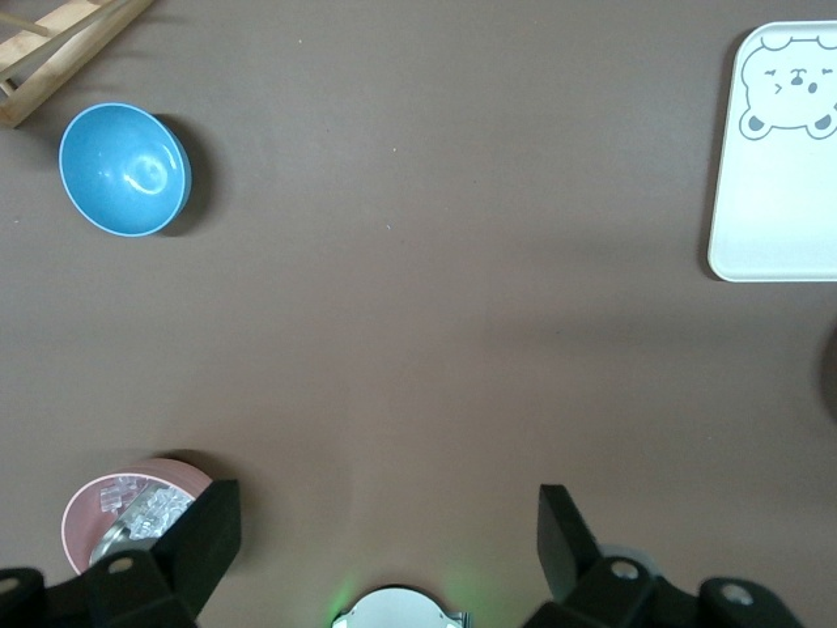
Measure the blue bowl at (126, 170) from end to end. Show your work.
Real span ≈ 13.1 cm
Opposite edges: (80, 211), (164, 127)
Apparent span = √((164 - 80)² + (211 - 127)²) = 119 px
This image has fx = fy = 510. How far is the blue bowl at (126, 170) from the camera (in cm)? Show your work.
Distance from the camera = focal length × real span / apparent span = 510 × 13.1 / 119 = 56.1 cm
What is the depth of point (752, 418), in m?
0.636
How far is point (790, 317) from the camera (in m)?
0.601
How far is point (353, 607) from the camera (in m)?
0.715
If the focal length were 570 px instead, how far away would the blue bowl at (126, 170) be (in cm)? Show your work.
Distance from the camera = focal length × real span / apparent span = 570 × 13.1 / 119 = 62.7 cm
